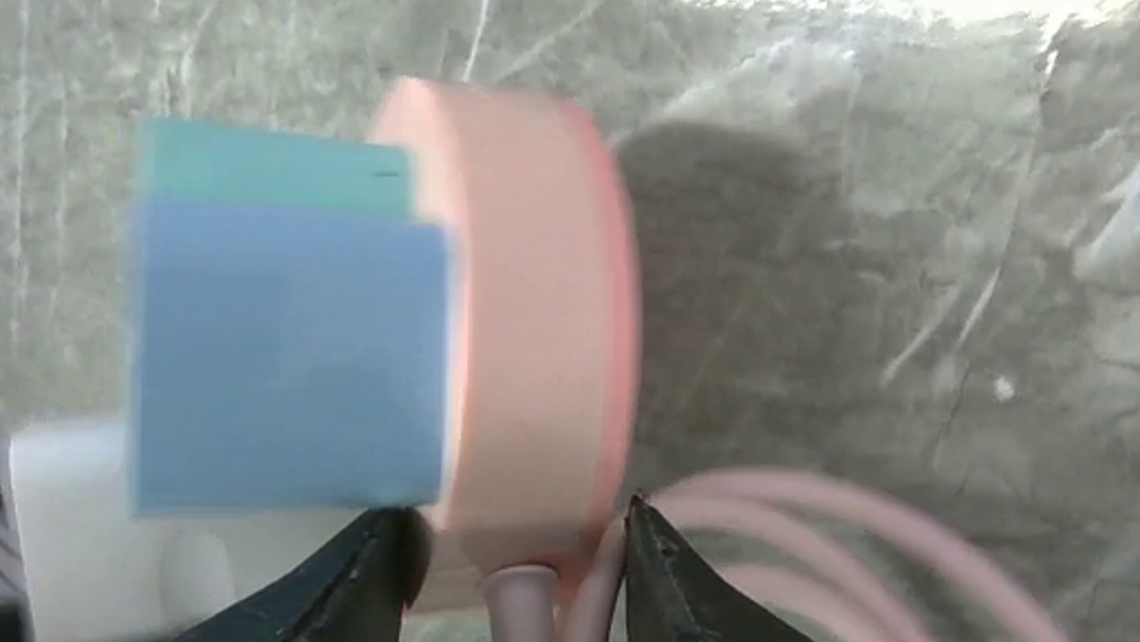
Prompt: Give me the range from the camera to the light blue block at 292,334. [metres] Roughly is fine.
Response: 0.12 metres

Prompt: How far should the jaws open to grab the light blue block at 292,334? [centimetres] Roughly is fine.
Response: 4 centimetres

